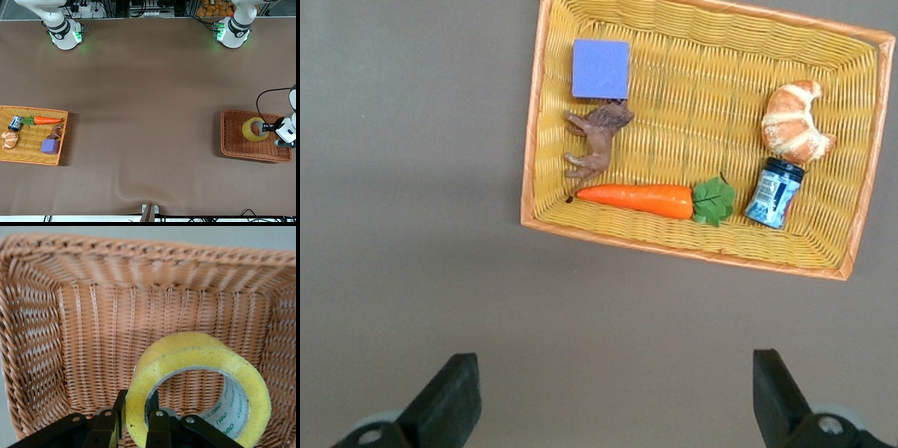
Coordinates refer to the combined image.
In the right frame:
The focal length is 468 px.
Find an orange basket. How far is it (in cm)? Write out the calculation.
Position in the image: (551, 116)
Endpoints: (530, 98), (876, 161)
Size in the image = √((876 − 530)² + (161 − 98)²) = 352 px
Real size ≈ 39.2 cm
Depth = focal length × real size / size in the image = 468 × 39.2 / 352 = 52.1 cm
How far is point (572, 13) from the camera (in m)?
0.53
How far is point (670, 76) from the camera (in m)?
0.57
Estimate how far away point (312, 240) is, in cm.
59.1
